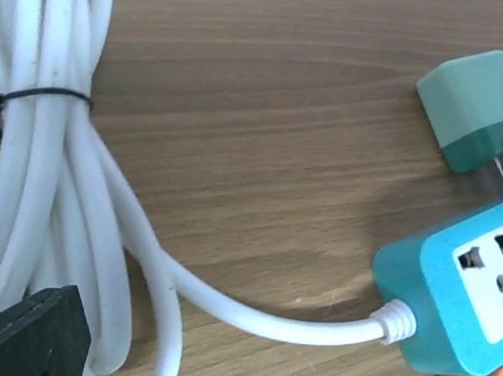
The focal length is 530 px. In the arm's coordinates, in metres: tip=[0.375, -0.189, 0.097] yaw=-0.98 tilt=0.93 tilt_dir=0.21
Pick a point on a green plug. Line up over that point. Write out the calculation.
Green plug: at (474, 98)
Where the gripper would land: (202, 332)
Gap right in the picture ≈ 0.098 m
Gap up in the picture ≈ 0.089 m
Picture right, in the arm's axes = (cos(yaw), sin(yaw)) = (cos(-0.98), sin(-0.98)) = (0.557, -0.830)
Picture up, in the arm's axes = (-sin(yaw), cos(yaw)) = (0.830, 0.557)
Move = gap right × picture right + gap up × picture up = 0.098 × (0.557, -0.830) + 0.089 × (0.830, 0.557) = (0.128, -0.032) m
New position = tip + move = (0.375, -0.189) + (0.128, -0.032) = (0.503, -0.221) m
Distance to move = √(0.128² + (-0.032)²) = 0.132 m
Lined up to begin with (within 0.02 m)? 0.132 ≥ 0.02, so no
